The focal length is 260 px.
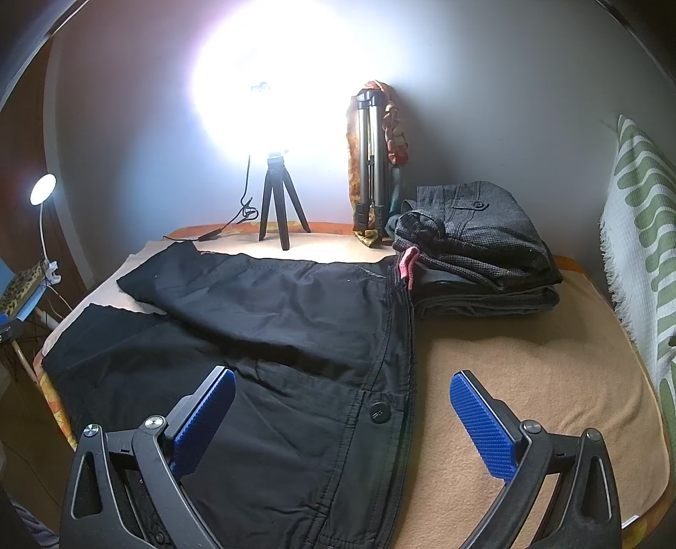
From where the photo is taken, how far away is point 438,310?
316 millimetres

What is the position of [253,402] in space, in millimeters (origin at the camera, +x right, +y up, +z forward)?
(-83, -109, 225)

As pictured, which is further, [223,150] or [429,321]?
[223,150]

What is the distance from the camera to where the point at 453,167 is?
0.467m

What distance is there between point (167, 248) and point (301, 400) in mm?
528

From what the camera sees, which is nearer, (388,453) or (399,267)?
(388,453)

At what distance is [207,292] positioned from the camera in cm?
37.8

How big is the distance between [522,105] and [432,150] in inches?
9.46

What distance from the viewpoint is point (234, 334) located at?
11.01 inches

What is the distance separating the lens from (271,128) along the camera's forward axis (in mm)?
412

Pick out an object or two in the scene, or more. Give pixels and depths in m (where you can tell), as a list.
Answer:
- green-patterned cloth (638, 236)
- small tripod (279, 202): 0.472 m
- pants (274, 338): 0.277 m
- button (379, 413): 0.207 m
- folded tripod (372, 169): 0.459 m

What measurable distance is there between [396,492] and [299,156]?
600 millimetres

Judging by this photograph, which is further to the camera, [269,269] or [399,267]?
[269,269]

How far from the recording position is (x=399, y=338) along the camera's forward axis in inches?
10.53

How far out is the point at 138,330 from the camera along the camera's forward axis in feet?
1.015

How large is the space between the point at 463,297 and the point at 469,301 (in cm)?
1.1

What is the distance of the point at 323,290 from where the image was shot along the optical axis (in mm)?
359

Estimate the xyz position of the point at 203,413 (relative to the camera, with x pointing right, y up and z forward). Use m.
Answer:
(-0.048, -0.043, 0.075)
